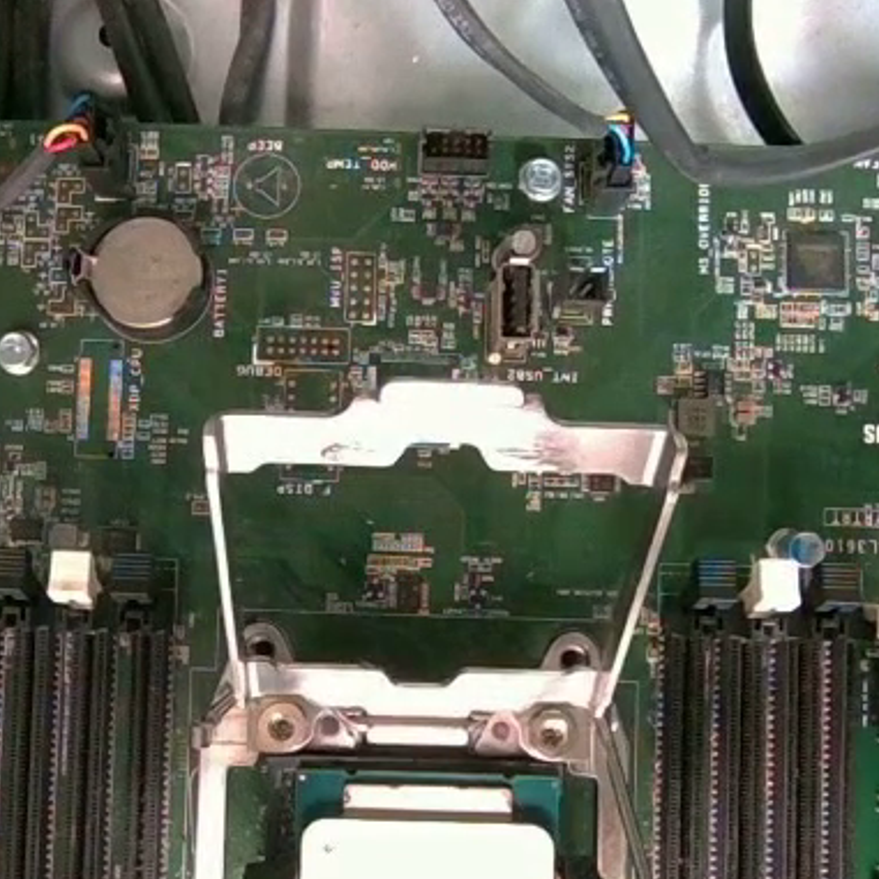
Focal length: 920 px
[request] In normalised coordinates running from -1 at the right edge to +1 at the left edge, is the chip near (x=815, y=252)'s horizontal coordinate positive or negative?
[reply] Negative
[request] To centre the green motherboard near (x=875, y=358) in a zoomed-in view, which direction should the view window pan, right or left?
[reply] Right
